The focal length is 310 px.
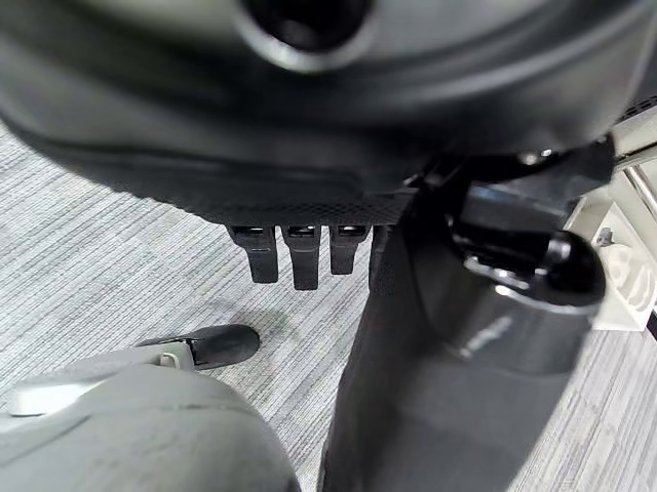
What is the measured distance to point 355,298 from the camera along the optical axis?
680 millimetres

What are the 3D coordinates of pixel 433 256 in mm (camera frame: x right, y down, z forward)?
(19, 0, 65)

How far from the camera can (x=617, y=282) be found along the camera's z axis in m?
0.786

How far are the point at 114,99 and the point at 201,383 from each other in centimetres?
14.3

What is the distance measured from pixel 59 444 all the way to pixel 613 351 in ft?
4.118

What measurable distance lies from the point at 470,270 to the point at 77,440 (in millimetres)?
141

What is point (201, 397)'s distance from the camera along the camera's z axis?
144 mm

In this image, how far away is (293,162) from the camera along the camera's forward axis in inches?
2.38

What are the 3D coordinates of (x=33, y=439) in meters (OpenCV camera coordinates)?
(-0.108, 0.063, 0.107)

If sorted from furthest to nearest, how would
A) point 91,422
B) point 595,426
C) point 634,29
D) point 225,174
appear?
point 595,426 > point 91,422 > point 225,174 > point 634,29

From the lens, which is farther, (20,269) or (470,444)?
(20,269)

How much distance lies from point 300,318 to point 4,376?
467 mm

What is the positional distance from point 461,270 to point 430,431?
3.9 cm

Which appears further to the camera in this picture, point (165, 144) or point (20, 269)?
point (20, 269)

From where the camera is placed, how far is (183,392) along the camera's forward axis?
5.66 inches

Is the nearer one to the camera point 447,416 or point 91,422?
point 447,416

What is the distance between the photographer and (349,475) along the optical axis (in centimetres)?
9.3

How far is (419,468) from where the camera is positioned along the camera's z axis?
7.7 centimetres

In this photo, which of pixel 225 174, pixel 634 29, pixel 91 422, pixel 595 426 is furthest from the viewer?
pixel 595 426

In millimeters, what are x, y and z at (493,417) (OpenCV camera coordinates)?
(32, 34, 67)

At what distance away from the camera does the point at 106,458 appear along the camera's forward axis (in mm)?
101

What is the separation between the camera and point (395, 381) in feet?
0.245

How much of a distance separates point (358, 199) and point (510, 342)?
46mm
